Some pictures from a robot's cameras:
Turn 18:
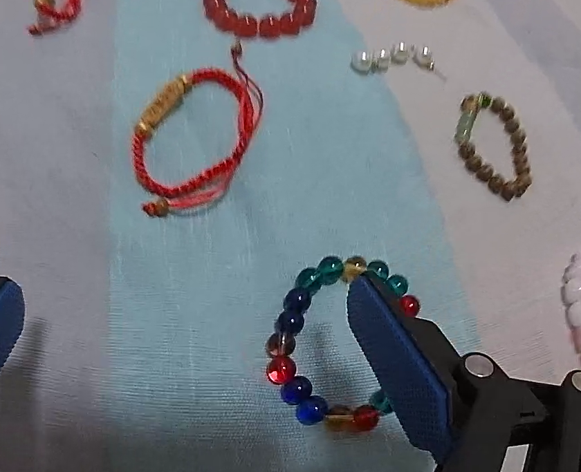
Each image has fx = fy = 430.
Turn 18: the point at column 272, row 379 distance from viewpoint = 143 mm.
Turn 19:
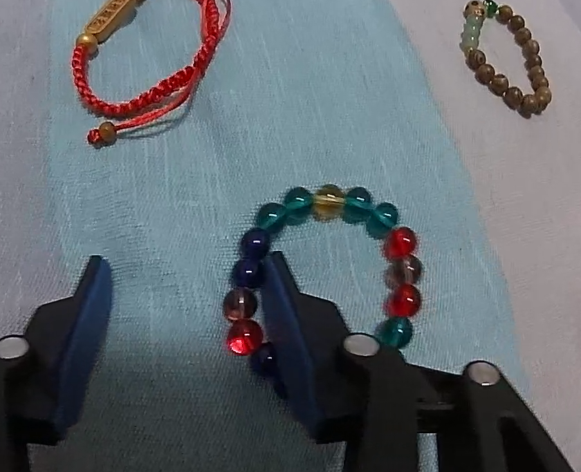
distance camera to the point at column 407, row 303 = 120 mm.
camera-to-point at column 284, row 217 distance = 123 mm.
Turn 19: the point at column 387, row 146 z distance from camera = 140 mm.
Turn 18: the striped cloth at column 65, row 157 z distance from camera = 163 mm.
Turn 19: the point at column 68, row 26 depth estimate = 133 mm.
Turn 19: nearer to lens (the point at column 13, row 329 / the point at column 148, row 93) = The point at column 13, row 329.
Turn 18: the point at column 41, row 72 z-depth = 183 mm.
